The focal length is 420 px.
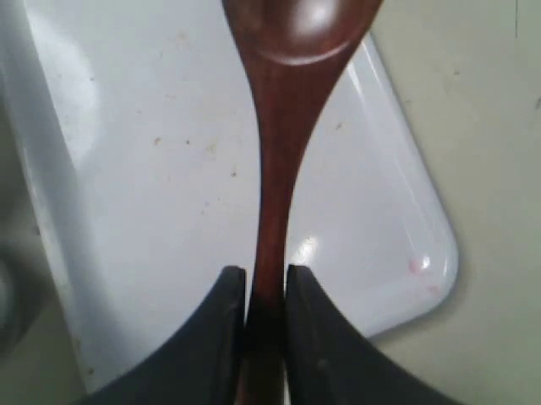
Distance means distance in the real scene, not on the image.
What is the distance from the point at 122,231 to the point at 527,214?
0.694 feet

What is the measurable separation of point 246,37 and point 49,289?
0.167m

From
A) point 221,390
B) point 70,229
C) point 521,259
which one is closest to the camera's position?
point 221,390

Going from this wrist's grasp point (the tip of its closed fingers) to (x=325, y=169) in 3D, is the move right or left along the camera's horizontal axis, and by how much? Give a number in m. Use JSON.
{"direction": "right", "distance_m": 0.030}

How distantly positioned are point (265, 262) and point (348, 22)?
0.190 feet

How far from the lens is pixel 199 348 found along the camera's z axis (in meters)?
0.075

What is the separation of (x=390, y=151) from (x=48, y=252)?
17.7cm

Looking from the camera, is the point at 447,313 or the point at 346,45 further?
the point at 447,313

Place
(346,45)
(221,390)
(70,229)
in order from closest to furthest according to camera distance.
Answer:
(221,390)
(346,45)
(70,229)

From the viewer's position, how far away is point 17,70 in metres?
0.210

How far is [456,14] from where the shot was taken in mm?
242

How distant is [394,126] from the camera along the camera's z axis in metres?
0.225

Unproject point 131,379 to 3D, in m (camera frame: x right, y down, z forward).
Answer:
(-0.021, 0.030, 0.065)

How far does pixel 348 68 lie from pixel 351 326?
0.561 feet

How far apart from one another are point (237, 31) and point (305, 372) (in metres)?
0.069

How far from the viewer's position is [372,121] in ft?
0.738

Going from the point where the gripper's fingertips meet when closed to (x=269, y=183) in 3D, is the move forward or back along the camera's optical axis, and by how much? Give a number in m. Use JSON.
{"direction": "back", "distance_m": 0.023}

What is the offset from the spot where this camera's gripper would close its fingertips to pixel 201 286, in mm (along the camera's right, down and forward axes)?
(-33, 18, 83)

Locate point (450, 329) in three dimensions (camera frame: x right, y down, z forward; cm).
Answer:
(9.2, 7.3, 21.3)

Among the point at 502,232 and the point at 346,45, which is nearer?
the point at 346,45

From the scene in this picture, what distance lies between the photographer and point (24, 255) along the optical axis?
198 mm

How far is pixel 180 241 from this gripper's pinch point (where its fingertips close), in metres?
0.096

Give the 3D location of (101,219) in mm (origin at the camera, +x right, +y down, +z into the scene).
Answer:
(-82, 17, 204)

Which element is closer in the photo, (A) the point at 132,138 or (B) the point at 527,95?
(A) the point at 132,138

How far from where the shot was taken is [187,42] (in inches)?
8.74

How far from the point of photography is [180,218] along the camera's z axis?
207 millimetres

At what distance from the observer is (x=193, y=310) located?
0.201 metres
